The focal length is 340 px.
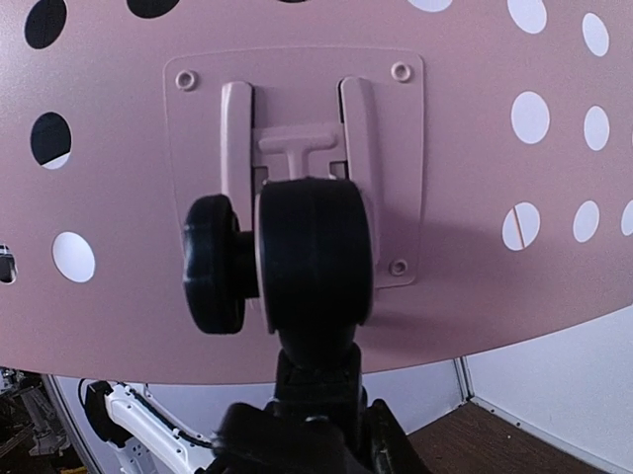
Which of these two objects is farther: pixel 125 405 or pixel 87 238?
pixel 125 405

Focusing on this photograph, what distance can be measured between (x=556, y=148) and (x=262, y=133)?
10.7cm

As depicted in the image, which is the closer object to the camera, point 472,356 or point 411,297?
point 411,297

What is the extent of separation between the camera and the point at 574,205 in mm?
110

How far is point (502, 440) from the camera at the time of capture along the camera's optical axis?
1.783ft

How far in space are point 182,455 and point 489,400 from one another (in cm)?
74.1

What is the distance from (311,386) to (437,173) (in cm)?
7.4

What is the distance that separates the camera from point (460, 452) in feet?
1.860

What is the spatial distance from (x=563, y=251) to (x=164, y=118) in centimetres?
15.5

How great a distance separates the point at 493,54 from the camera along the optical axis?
9.1cm

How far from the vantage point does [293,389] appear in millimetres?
68

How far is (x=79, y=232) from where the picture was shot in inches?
3.53

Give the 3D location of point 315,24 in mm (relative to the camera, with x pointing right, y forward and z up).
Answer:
(-2, 84, 61)

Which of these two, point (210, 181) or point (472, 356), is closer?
point (210, 181)

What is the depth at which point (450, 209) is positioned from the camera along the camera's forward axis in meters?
0.105

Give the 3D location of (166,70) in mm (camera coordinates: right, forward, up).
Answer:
(-45, 82, 47)

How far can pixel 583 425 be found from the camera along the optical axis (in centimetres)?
41.1

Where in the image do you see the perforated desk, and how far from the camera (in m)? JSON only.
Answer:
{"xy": [475, 197], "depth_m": 0.105}
